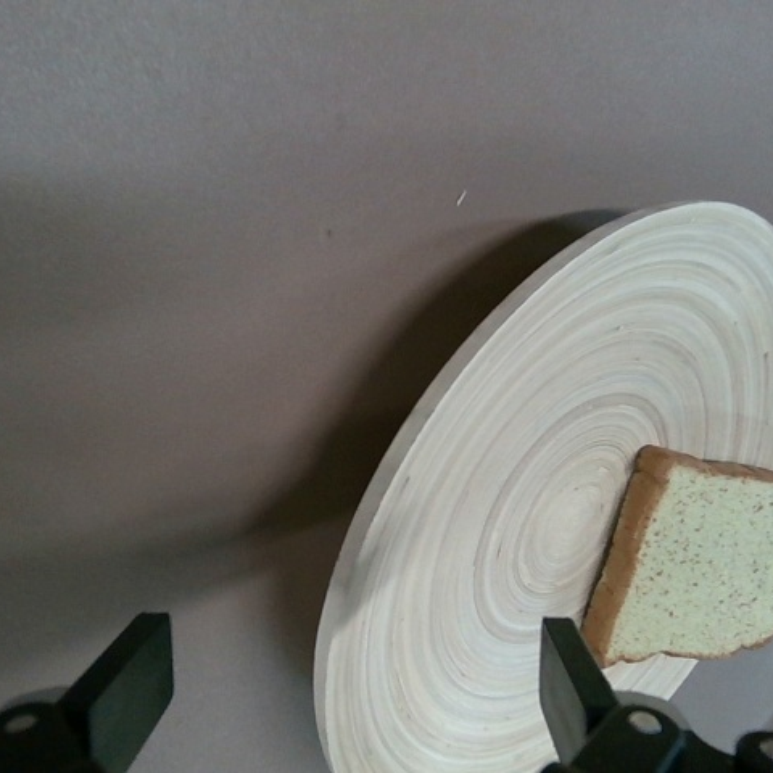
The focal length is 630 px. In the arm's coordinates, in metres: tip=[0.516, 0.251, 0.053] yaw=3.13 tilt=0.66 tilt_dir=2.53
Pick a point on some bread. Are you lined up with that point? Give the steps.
Bread: pixel (717, 543)
Going straight down, the gripper lands at: (323, 584)
Offset right in the image ≈ 0.217 m
Offset up in the image ≈ -0.082 m (as if seen from straight overhead; perspective puts the point's pixel above the landing spot)
Image right, in the arm's axes = (cos(yaw), sin(yaw)) = (cos(3.13), sin(3.13)) = (-1.000, 0.012)
Image up, in the arm's axes = (-sin(yaw), cos(yaw)) = (-0.012, -1.000)
Move = offset right × image right + offset up × image up = 0.217 × (-1.000, 0.012) + (-0.082) × (-0.012, -1.000) = (-0.216, 0.085) m
Target = tip + move = (0.516, 0.251) + (-0.216, 0.085) = (0.300, 0.336) m
Distance to move = √((-0.216)² + 0.085²) = 0.232 m
Lined up (within 0.02 m)? 0.232 ≥ 0.02, so no
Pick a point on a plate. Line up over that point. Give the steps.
Plate: pixel (662, 334)
Going straight down, the gripper lands at: (323, 584)
Offset right in the image ≈ 0.176 m
Offset up in the image ≈ 0.033 m
Image right, in the arm's axes = (cos(yaw), sin(yaw)) = (cos(3.13), sin(3.13)) = (-1.000, 0.012)
Image up, in the arm's axes = (-sin(yaw), cos(yaw)) = (-0.012, -1.000)
Move = offset right × image right + offset up × image up = 0.176 × (-1.000, 0.012) + 0.033 × (-0.012, -1.000) = (-0.176, -0.031) m
Target = tip + move = (0.516, 0.251) + (-0.176, -0.031) = (0.340, 0.220) m
Distance to move = √((-0.176)² + (-0.031)²) = 0.179 m
Already lined up (within 0.02 m)? 0.179 ≥ 0.02, so no
